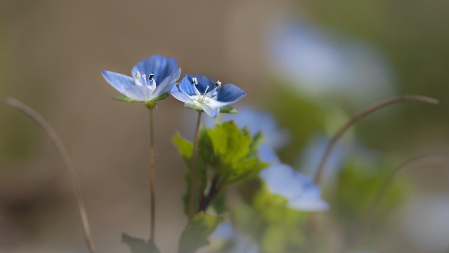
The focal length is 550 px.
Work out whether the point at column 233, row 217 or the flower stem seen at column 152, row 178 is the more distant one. the point at column 233, row 217
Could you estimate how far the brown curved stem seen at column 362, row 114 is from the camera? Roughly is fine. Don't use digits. nine centimetres
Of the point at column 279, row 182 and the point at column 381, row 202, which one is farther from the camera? the point at column 381, row 202
